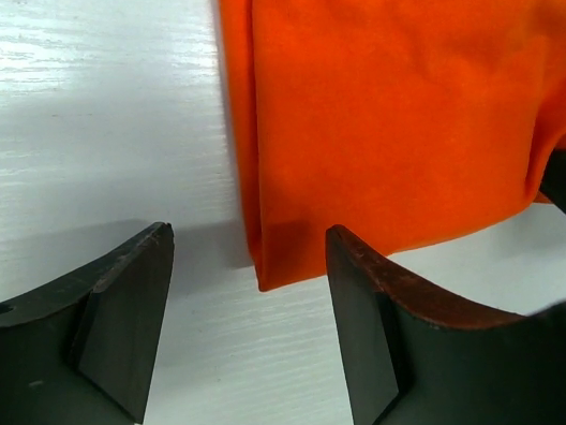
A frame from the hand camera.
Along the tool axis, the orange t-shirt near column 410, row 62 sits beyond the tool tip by 2.5 inches.
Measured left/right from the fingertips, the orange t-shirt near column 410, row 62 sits 2.5 inches to the right.
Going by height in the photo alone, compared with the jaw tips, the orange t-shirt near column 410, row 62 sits higher.
